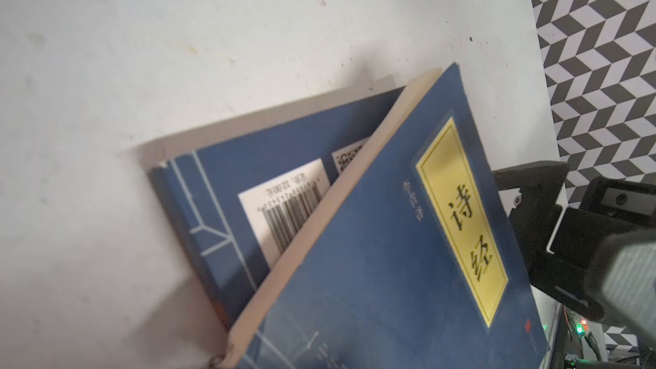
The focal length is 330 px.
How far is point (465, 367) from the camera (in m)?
0.14
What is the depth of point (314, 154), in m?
0.12
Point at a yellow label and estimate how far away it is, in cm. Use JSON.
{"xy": [443, 168], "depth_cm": 14.2}
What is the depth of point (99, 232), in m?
0.08
